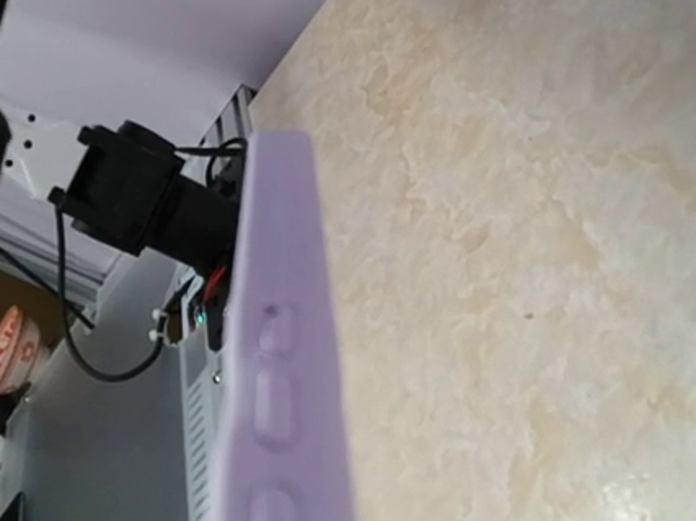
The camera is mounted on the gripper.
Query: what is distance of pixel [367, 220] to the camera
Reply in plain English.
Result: About 0.515 m.
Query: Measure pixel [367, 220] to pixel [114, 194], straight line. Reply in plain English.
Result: Estimated: 0.180 m.
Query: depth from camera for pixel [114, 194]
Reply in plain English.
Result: 0.560 m from the camera.
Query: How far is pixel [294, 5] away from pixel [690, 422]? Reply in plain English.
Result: That's roughly 0.599 m.
